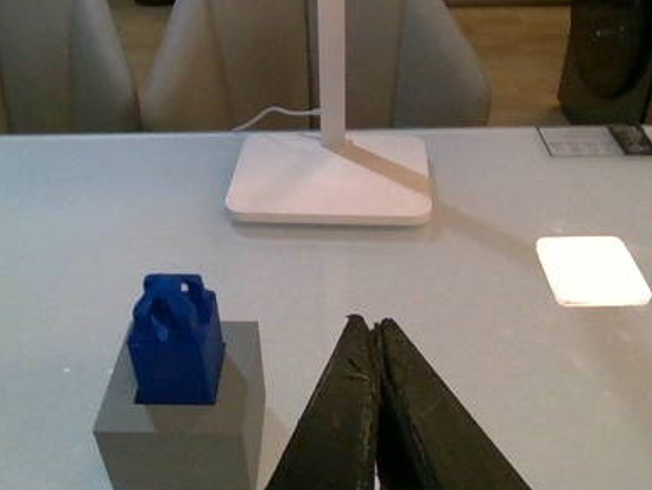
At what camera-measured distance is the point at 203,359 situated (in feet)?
1.25

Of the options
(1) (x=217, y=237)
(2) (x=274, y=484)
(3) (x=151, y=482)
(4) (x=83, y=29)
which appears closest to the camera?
(2) (x=274, y=484)

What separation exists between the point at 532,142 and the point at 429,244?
9.61 inches

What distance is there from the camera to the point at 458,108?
0.90 m

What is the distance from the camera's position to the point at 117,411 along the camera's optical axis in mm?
400

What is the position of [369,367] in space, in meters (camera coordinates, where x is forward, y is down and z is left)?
(0.088, 0.016, -0.005)

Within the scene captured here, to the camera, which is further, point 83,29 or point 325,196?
point 83,29

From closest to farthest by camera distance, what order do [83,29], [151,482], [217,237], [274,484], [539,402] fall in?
1. [274,484]
2. [151,482]
3. [539,402]
4. [217,237]
5. [83,29]

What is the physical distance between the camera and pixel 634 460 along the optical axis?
480 millimetres

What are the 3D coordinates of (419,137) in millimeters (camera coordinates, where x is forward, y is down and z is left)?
(837, -135, -117)

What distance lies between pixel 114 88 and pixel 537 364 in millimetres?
652

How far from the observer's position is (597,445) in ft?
1.61

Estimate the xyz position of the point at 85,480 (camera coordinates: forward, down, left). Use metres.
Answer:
(0.459, 0.157, 0.161)

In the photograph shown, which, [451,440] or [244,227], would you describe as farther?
[244,227]

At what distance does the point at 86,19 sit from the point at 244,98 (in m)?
0.24

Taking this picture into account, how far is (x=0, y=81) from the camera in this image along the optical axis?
97.8 centimetres

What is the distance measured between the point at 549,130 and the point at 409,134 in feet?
0.59

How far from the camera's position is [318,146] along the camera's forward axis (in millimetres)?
769

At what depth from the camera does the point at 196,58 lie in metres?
0.89

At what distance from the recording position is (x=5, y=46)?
3.150ft

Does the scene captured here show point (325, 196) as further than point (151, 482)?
Yes

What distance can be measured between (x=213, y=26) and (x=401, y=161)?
362 mm
